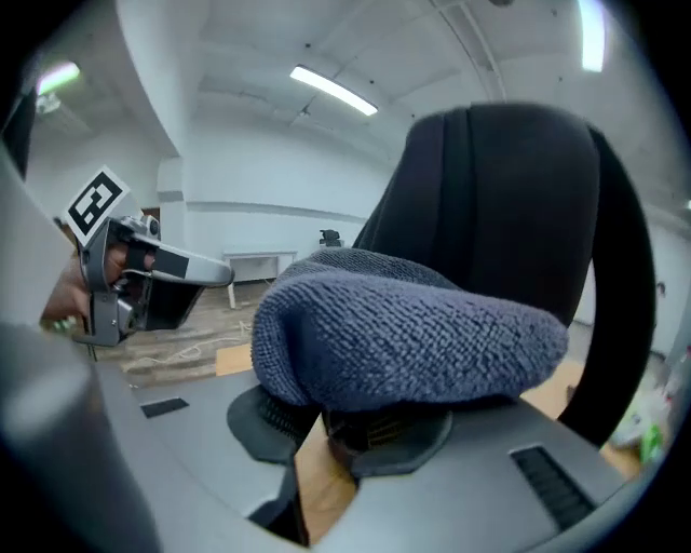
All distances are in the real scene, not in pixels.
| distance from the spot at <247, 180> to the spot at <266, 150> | 0.6m |
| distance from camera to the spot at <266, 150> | 2.3m |
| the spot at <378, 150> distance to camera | 3.4m |
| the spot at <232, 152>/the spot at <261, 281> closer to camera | the spot at <232, 152> |
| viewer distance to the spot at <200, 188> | 1.9m |
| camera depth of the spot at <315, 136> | 2.7m |
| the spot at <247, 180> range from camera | 2.4m |
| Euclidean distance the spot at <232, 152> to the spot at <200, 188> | 0.8m |
